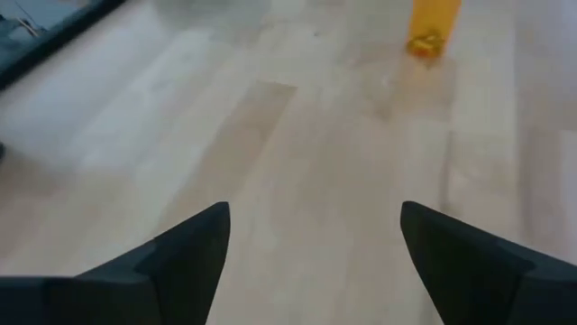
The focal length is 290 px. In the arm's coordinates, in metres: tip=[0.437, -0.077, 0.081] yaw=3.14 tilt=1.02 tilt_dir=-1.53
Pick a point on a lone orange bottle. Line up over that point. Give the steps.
Lone orange bottle: pixel (433, 26)
Where the gripper would land: (318, 284)
Offset right in the picture ≈ 0.119 m
Offset up in the picture ≈ 0.213 m
Picture right, in the arm's axes = (cos(yaw), sin(yaw)) = (cos(3.14), sin(3.14)) = (-1.000, 0.002)
Picture up, in the arm's axes = (-sin(yaw), cos(yaw)) = (-0.002, -1.000)
Move = offset right × picture right + offset up × picture up = 0.119 × (-1.000, 0.002) + 0.213 × (-0.002, -1.000) = (-0.119, -0.213) m
Target = tip + move = (0.437, -0.077) + (-0.119, -0.213) = (0.318, -0.290) m
Distance to move = √((-0.119)² + (-0.213)²) = 0.244 m
Lined up before moving (within 0.02 m)? 0.244 ≥ 0.02, so no
